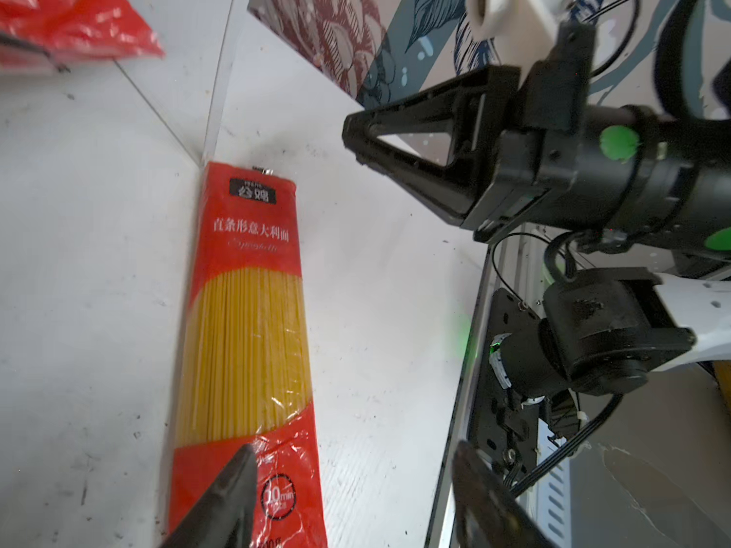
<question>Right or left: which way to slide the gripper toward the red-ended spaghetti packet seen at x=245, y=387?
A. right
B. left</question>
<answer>B</answer>
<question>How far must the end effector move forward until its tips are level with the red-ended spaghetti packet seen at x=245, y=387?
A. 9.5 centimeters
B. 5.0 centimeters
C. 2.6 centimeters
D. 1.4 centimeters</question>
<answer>A</answer>
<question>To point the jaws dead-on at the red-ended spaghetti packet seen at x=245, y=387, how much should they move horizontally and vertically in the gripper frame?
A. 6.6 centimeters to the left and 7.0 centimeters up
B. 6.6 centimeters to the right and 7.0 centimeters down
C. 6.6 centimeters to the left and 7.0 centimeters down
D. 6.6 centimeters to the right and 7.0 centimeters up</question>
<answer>C</answer>
